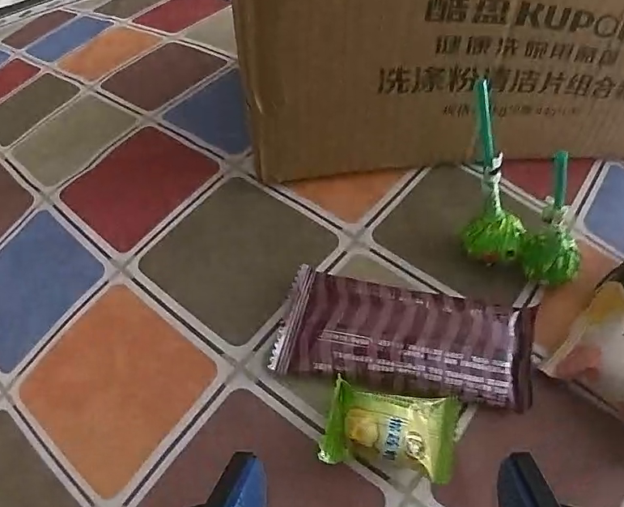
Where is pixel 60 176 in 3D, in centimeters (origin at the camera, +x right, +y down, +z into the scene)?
(-14.1, -4.7, 25.3)

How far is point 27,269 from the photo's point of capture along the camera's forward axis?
0.215 meters

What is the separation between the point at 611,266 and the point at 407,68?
0.128 metres

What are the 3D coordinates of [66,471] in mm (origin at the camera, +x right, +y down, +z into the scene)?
(-94, 75, 156)

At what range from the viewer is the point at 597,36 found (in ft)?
0.573

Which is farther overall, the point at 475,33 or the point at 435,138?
the point at 435,138

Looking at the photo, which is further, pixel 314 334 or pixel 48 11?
pixel 48 11

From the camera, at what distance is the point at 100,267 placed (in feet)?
0.694

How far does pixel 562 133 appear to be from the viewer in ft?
0.730

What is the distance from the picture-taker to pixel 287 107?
194 mm

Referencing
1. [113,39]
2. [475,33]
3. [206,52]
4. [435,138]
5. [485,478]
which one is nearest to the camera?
[485,478]

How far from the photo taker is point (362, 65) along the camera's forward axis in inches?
7.19

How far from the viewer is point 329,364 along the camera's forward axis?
0.170 meters

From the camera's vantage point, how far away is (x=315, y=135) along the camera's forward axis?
20.8 centimetres

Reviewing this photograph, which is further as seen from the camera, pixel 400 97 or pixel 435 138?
pixel 435 138

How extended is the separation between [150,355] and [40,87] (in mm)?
258

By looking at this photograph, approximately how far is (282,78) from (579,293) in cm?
15.1

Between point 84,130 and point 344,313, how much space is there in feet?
0.671

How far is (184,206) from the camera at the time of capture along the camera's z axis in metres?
0.230

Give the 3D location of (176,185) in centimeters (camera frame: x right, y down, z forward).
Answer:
(-6.7, -3.5, 24.0)

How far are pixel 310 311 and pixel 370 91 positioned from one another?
91 millimetres

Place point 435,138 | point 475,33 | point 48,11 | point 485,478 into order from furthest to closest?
point 48,11 > point 435,138 > point 475,33 > point 485,478

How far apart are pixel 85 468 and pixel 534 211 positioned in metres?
0.223
